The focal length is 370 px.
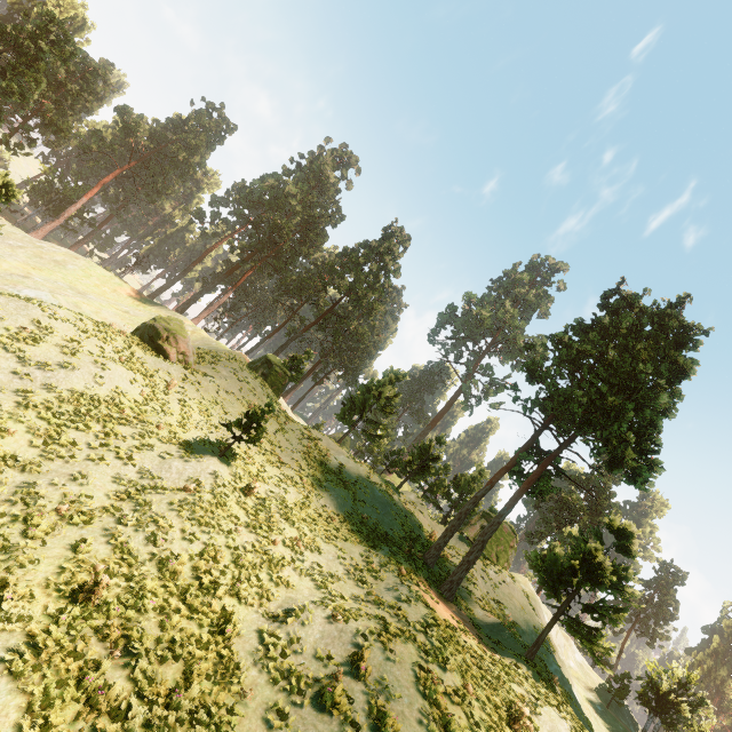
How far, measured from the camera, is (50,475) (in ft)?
41.8

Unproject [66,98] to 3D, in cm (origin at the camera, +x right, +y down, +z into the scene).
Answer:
(-3884, -3468, 4753)

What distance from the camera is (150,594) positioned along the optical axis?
9.63m

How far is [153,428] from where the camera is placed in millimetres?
17891

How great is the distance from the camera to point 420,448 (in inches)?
1275

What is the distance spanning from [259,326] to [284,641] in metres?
65.9

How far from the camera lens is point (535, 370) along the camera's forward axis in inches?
952

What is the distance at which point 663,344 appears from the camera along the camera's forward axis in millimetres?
22641

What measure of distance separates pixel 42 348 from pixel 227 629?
16.0 m

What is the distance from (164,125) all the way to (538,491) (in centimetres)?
8710

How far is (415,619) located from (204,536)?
27.9 ft

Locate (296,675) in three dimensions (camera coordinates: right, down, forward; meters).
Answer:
(-1.86, 8.30, 9.82)

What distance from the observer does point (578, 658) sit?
3703 centimetres

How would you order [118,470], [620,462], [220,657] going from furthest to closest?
1. [620,462]
2. [118,470]
3. [220,657]

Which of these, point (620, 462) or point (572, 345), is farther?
point (572, 345)

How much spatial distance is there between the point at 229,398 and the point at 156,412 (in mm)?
7326

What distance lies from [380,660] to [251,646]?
3.90 m

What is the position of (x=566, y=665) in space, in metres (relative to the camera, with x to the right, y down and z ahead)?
(18.17, 27.07, 33.12)

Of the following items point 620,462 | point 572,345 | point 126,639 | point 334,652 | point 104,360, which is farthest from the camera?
point 572,345

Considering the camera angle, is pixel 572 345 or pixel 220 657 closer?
pixel 220 657

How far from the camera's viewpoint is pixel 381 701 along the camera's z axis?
971 centimetres

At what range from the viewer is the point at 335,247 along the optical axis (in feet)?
217

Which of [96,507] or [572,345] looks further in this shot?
[572,345]
